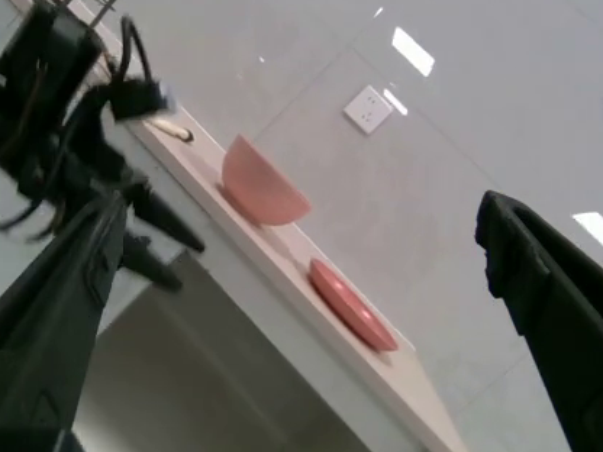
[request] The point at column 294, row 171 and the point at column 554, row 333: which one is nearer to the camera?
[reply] the point at column 554, row 333
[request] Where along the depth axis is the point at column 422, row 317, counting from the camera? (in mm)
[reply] around 1104 mm
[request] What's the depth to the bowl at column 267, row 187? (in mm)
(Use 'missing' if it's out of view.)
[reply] around 587 mm
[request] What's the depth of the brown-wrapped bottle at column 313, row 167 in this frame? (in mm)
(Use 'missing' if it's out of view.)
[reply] missing
